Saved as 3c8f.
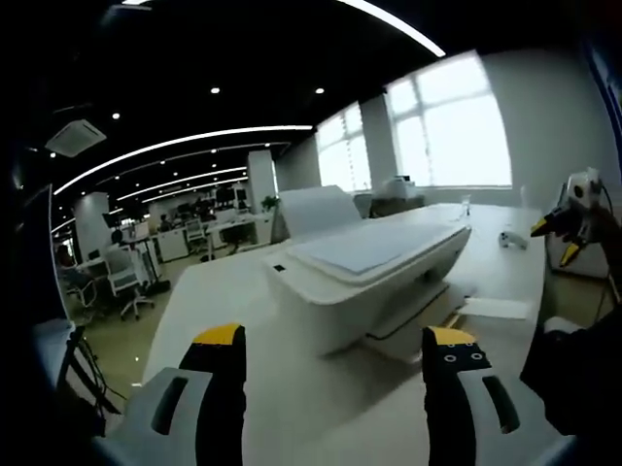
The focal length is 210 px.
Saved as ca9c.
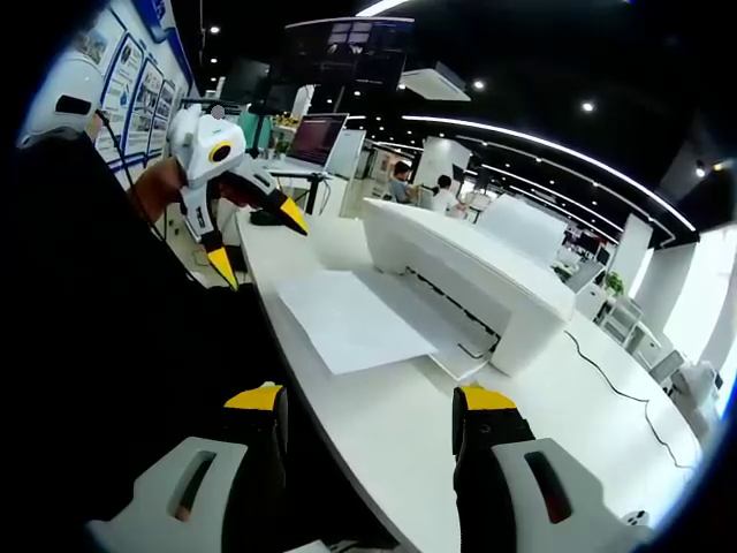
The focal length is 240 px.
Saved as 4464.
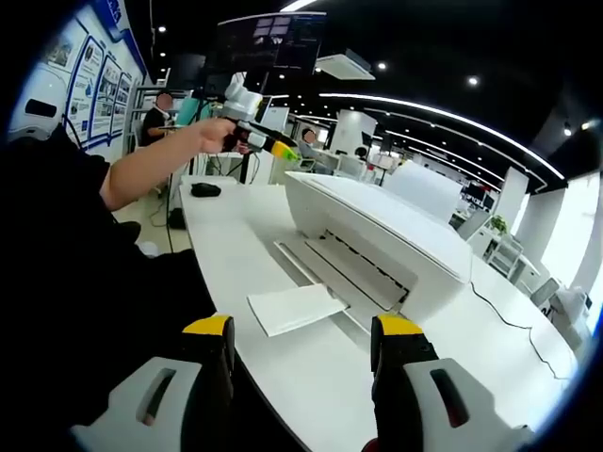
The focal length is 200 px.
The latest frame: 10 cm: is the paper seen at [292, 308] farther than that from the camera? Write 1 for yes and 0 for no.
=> 1
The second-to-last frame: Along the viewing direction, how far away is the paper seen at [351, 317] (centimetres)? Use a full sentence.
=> The camera's distance to the paper seen at [351, 317] comes out to 28.8 cm.
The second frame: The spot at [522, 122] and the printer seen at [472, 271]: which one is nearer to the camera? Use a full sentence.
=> Measured from the camera, the closer of the spot at [522, 122] and the printer seen at [472, 271] is the printer seen at [472, 271].
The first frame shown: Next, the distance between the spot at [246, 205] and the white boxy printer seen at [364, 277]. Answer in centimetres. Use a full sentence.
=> The spot at [246, 205] and the white boxy printer seen at [364, 277] are 562.3 cm apart.
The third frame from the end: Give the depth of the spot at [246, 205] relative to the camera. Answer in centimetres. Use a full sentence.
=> The distance between the lens and the spot at [246, 205] is 527.6 cm.
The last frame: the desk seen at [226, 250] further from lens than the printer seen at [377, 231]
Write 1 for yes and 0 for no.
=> 1
